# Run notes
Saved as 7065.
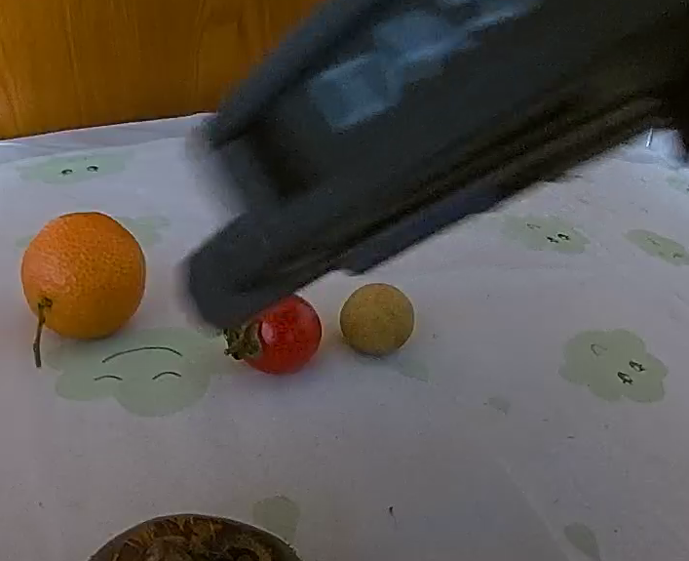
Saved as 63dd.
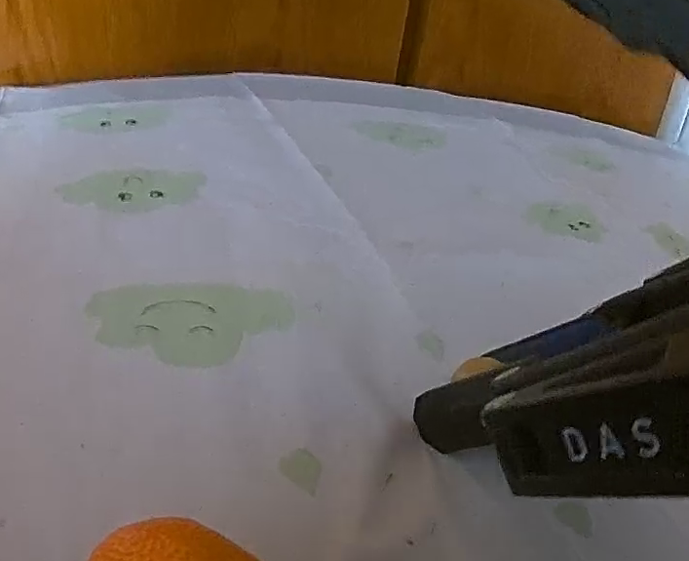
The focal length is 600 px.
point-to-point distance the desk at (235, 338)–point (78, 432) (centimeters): 6
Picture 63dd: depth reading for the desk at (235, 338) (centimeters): 19
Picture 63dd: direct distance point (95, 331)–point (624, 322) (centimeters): 16
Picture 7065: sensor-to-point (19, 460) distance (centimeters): 13
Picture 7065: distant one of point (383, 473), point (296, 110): point (383, 473)
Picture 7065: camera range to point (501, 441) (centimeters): 18
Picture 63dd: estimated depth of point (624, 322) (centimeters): 16
